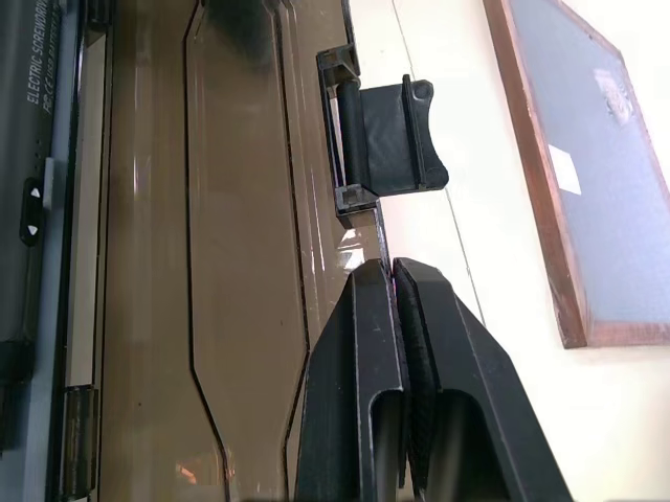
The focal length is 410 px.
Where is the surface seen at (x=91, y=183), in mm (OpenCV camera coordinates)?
(-75, -21, 128)

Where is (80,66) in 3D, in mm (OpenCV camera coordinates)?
(-79, -58, 128)

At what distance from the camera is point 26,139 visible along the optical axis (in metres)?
0.113

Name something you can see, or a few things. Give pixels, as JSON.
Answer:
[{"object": "lid", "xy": [231, 209]}]

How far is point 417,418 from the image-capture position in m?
0.063

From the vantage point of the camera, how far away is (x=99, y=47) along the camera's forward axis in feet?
0.444

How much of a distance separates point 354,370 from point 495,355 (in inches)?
0.89

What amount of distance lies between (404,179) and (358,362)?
57 millimetres

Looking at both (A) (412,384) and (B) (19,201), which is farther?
(B) (19,201)

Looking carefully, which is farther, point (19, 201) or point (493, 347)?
point (19, 201)

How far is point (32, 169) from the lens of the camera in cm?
11.3

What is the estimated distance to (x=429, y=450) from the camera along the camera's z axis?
6.3cm

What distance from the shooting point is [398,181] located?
105 millimetres

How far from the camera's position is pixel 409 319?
0.072m

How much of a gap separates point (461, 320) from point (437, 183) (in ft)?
0.150

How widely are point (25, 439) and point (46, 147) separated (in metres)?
0.079

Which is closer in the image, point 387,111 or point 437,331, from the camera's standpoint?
point 437,331

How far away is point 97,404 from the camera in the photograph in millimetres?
118
